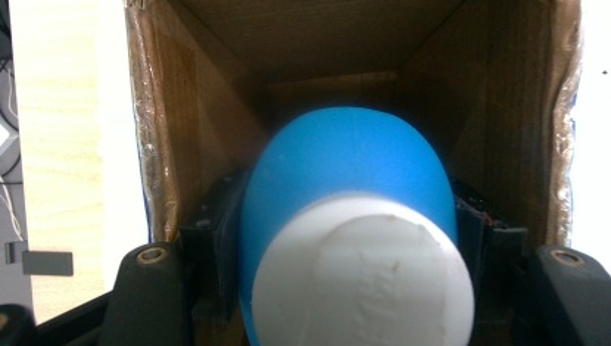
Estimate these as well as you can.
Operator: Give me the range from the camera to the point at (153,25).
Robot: 7.6 cm
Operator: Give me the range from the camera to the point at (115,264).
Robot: 26.9 cm
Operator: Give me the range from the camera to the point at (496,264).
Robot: 7.0 cm
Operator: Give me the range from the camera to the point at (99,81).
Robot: 25.7 cm
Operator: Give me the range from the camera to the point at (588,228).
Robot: 23.2 cm
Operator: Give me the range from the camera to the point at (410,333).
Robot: 5.4 cm
